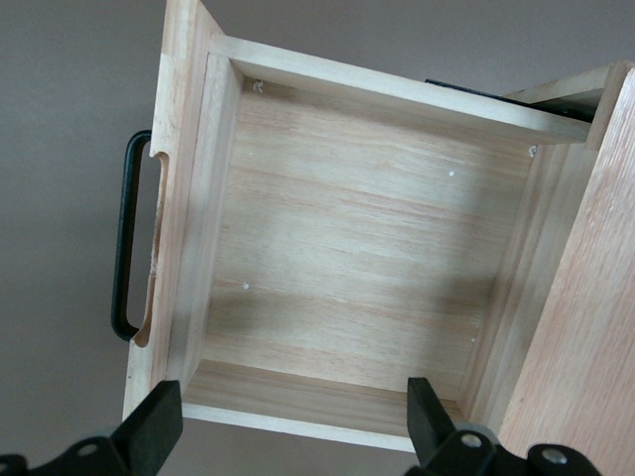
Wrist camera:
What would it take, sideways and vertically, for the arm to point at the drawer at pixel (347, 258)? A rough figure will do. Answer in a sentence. The alignment correction needed for the drawer at pixel (347, 258) in the gripper frame is 4 cm to the right and 1 cm up.
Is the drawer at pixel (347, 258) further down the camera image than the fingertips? No.
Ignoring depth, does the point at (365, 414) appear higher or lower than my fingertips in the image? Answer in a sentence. In the image, the point at (365, 414) appears lower than the fingertips.
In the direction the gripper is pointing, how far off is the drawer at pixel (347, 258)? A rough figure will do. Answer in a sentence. The drawer at pixel (347, 258) lies ahead of the gripper tips, along the gripper axis, by 20 cm.
